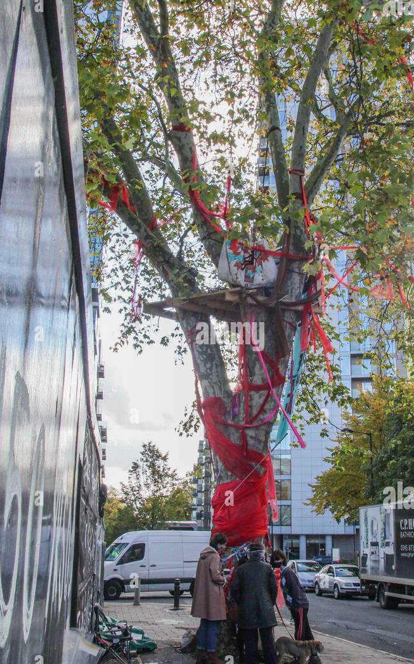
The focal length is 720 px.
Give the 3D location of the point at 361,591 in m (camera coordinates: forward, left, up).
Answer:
(29.19, -6.38, -10.73)

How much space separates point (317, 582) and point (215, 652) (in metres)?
24.8

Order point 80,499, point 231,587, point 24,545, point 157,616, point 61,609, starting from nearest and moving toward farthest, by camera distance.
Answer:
point 24,545
point 61,609
point 80,499
point 231,587
point 157,616

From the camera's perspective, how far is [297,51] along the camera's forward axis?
12.7 meters

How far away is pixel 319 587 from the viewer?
32608mm

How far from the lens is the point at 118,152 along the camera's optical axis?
455 inches

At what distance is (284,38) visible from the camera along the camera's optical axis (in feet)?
37.6

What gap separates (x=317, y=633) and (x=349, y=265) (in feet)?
26.3

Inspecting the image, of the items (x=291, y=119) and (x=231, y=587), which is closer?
(x=231, y=587)

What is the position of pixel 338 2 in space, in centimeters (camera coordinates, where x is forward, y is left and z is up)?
(846, -152, 380)

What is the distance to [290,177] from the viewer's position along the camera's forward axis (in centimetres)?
1119

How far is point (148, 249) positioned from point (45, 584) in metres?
9.72

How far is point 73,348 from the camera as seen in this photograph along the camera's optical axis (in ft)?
9.27

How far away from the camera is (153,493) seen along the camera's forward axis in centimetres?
4786

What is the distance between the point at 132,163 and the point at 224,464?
4.96 metres

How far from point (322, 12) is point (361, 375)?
5449 centimetres

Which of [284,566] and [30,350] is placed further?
[284,566]

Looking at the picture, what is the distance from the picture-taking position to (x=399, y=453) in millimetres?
36030

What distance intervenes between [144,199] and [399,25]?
4.63 m

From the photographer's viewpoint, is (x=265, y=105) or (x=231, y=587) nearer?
(x=231, y=587)

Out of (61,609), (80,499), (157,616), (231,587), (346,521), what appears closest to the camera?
(61,609)

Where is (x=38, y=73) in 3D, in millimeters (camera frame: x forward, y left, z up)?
(1529, 348, 535)

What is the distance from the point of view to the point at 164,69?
11.1m
